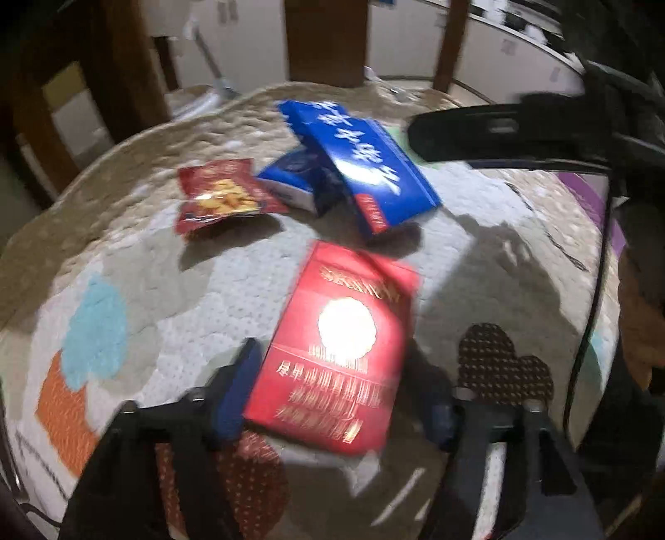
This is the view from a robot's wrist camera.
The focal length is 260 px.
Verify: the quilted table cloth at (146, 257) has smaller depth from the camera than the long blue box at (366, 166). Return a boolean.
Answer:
False
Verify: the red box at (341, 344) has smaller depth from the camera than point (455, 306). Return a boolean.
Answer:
True
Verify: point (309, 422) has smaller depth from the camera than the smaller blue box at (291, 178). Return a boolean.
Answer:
True
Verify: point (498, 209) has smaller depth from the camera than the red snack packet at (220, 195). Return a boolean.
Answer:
False
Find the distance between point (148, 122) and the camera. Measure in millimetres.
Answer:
149mm.
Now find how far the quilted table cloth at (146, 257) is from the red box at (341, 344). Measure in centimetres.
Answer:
15.4cm.
